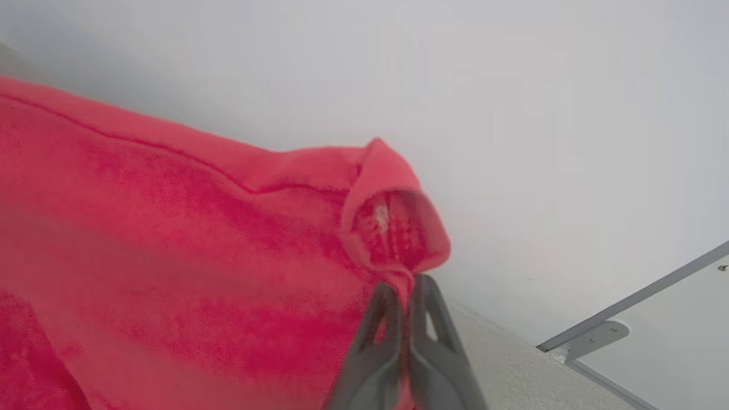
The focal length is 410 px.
<question>Where along the depth axis is point x=518, y=87, counting from the camera? In metres, please. Answer in a sentence.</question>
<answer>The distance from the camera to point x=518, y=87 is 0.387 m.</answer>
<question>Point x=164, y=63 is how far from the camera? In metres, please. Answer in a sentence.</question>
<answer>From the lens, point x=164, y=63 is about 0.523 m away.</answer>
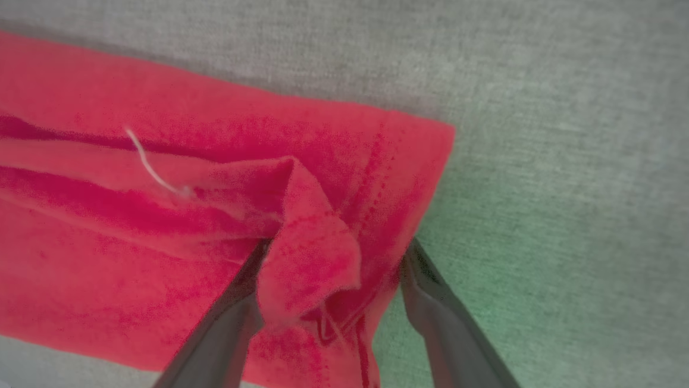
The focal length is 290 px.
<question>Where along the depth axis is the garment at x=99, y=228, counting from the camera? In metres, please. Answer in a sentence.</question>
<answer>The distance from the camera to the garment at x=99, y=228 is 0.099 m.</answer>
<question>Point x=503, y=31 is how far from the camera? In metres, please. Answer in a sentence.</question>
<answer>From the lens, point x=503, y=31 is about 0.076 m away.</answer>
